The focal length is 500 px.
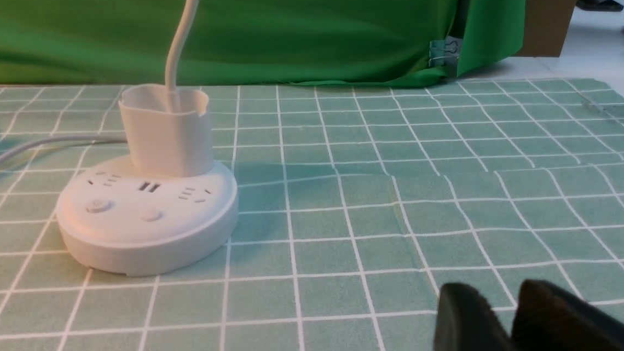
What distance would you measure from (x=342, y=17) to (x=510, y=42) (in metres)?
0.25

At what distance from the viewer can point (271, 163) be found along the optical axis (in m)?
0.48

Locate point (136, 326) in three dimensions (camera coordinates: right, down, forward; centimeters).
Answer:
(-11.0, 9.5, 31.1)

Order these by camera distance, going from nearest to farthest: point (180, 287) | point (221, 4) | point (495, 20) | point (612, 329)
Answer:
point (612, 329) < point (180, 287) < point (221, 4) < point (495, 20)

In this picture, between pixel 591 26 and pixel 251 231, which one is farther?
pixel 591 26

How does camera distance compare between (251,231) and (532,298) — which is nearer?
(532,298)

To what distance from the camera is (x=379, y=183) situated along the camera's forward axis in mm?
449

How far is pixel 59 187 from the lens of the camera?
0.44 metres

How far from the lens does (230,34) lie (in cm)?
61.1

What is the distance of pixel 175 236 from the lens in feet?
1.12

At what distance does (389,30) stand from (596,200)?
0.32m

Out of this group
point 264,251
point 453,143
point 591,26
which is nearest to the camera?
point 264,251

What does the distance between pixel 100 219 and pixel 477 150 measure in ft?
1.18

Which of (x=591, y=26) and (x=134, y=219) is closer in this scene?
(x=134, y=219)

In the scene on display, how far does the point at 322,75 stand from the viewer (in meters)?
0.64

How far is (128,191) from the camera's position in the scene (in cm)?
37.8

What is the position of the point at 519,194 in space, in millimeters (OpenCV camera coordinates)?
(183, 17, 439)

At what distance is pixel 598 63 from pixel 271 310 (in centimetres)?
65.9

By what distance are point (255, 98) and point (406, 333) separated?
374 millimetres

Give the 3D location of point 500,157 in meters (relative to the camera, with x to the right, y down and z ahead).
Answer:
(0.187, -0.017, 0.495)

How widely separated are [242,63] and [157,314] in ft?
1.27

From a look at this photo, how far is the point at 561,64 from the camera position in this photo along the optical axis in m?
0.73

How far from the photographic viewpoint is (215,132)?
527 mm
